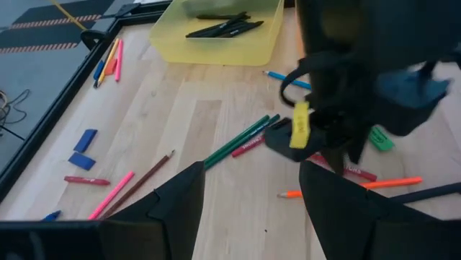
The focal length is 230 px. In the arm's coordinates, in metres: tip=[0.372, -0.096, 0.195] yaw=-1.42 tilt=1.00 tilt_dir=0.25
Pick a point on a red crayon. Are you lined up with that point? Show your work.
Red crayon: pixel (79, 180)
Going straight down, the gripper lands at: (268, 252)
Error right in the image ≈ -0.295 m
Error up in the image ≈ 0.114 m
Image right, in the arm's axes = (cos(yaw), sin(yaw)) = (cos(-1.42), sin(-1.42)) = (0.150, -0.989)
Image up, in the arm's axes = (-sin(yaw), cos(yaw)) = (0.989, 0.150)
Move = error right · image right + error up · image up = -0.295 · (0.150, -0.989) + 0.114 · (0.989, 0.150) = (0.068, 0.309) m
Target = tip + move = (0.372, -0.096) + (0.068, 0.309) = (0.440, 0.213) m
Distance to move = √(0.068² + 0.309²) = 0.316 m
Lined up (within 0.02 m)? 0.316 ≥ 0.02, so no
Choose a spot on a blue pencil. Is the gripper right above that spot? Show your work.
Blue pencil: pixel (272, 75)
Going straight down, the gripper lands at: (268, 252)
Error right in the image ≈ 0.034 m
Error up in the image ≈ 0.289 m
Image right, in the arm's axes = (cos(yaw), sin(yaw)) = (cos(-1.42), sin(-1.42)) = (0.150, -0.989)
Image up, in the arm's axes = (-sin(yaw), cos(yaw)) = (0.989, 0.150)
Move = error right · image right + error up · image up = 0.034 · (0.150, -0.989) + 0.289 · (0.989, 0.150) = (0.291, 0.010) m
Target = tip + move = (0.372, -0.096) + (0.291, 0.010) = (0.663, -0.086) m
Distance to move = √(0.291² + 0.010²) = 0.291 m
Lined up (within 0.02 m)? 0.291 ≥ 0.02, so no
